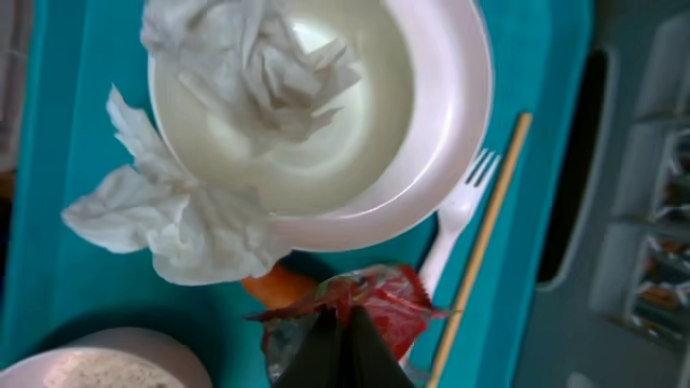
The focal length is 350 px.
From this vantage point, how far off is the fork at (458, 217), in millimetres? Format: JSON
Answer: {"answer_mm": 222}
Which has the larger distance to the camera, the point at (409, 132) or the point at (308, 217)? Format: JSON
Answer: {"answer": "point at (308, 217)"}
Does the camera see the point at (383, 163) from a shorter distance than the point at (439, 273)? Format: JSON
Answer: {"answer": true}
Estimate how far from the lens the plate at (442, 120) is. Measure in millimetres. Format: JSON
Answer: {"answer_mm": 212}
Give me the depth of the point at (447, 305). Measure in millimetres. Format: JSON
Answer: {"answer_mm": 234}
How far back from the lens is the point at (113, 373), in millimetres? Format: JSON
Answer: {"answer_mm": 194}
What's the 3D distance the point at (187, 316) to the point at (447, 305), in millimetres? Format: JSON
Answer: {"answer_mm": 167}
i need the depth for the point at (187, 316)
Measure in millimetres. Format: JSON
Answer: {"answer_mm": 213}
